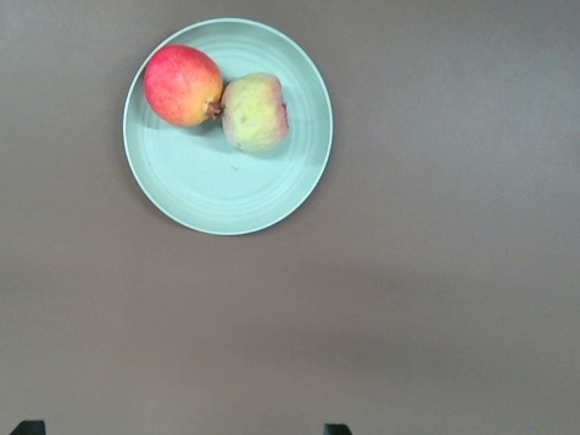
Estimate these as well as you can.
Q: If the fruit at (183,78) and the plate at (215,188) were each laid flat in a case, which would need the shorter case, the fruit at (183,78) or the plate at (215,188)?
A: The fruit.
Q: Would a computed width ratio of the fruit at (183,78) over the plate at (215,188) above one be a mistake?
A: Yes.
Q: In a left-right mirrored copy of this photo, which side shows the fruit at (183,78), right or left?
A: Right.
